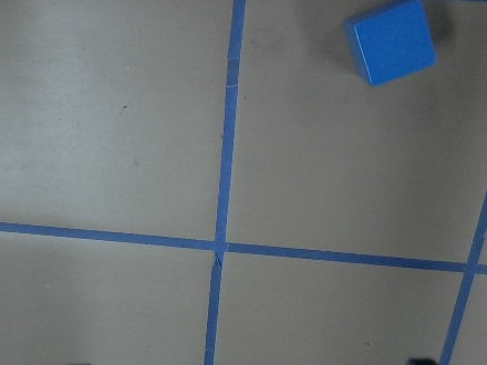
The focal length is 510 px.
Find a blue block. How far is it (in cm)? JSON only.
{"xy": [389, 38], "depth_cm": 37.3}
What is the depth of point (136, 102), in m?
0.456
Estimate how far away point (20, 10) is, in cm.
43.6
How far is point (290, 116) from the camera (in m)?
0.450
